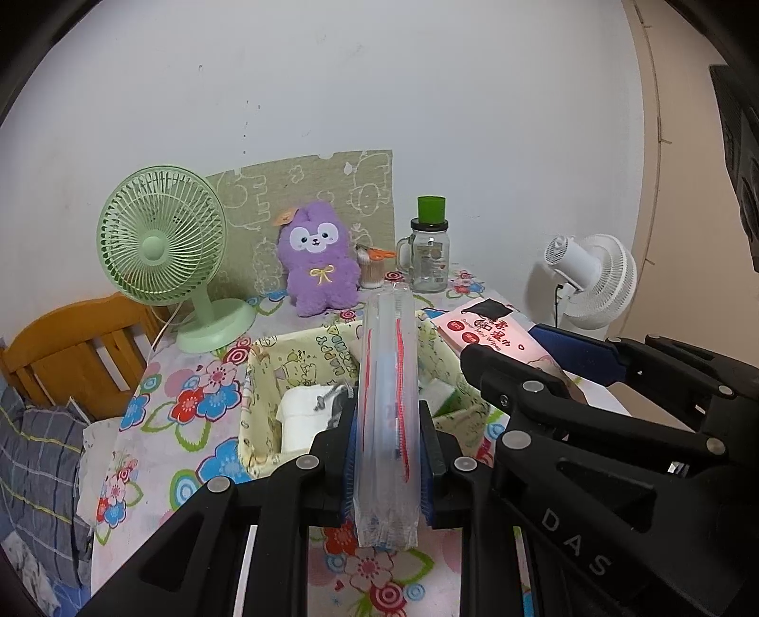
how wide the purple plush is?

12.2 centimetres

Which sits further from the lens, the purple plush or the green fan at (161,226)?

the purple plush

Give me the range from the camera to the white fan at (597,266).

62.0 centimetres

